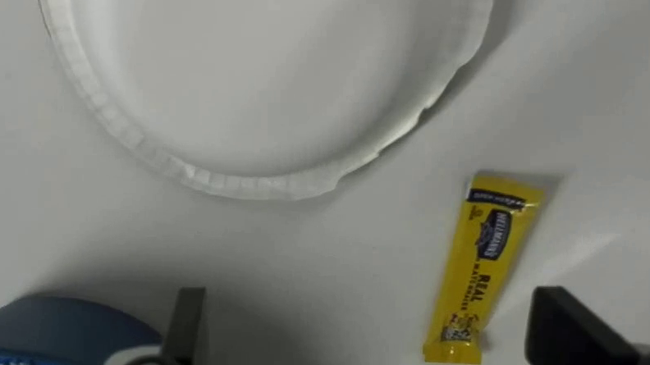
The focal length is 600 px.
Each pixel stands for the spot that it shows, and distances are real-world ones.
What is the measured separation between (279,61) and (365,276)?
0.138 m

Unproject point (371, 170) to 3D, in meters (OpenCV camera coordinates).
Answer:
(0.019, -0.005, 0.259)

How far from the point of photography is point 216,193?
0.244m

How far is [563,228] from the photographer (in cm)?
27.6

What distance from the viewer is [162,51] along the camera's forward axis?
185mm

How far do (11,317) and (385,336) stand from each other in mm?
184

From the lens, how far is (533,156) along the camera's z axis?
10.10 inches

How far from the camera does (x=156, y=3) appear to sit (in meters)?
0.180

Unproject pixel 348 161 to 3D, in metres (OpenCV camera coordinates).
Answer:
(0.009, -0.008, 0.234)

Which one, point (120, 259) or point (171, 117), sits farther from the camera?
point (120, 259)

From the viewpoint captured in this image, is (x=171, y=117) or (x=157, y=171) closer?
(x=171, y=117)

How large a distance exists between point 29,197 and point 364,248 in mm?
156

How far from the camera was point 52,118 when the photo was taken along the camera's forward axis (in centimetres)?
24.2

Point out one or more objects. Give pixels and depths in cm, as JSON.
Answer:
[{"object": "upturned paper bowl", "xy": [263, 64], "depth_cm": 18.5}, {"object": "dark blue bowl", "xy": [70, 326], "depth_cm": 25.8}, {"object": "mayonnaise packet", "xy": [480, 277], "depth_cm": 28.1}]

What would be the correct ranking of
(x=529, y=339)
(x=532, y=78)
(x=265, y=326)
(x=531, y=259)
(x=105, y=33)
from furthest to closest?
(x=265, y=326), (x=531, y=259), (x=532, y=78), (x=105, y=33), (x=529, y=339)

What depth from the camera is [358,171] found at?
258 mm

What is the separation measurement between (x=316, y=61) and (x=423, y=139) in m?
0.081

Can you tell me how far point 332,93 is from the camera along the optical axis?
18.9 centimetres
